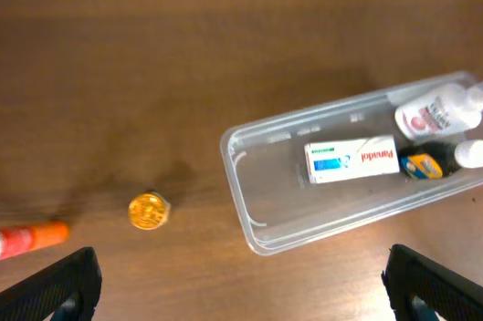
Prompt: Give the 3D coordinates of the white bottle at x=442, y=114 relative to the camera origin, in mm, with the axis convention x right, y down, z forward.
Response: (242, -53, 361)

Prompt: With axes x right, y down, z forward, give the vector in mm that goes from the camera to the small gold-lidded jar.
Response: (-106, 54, 326)

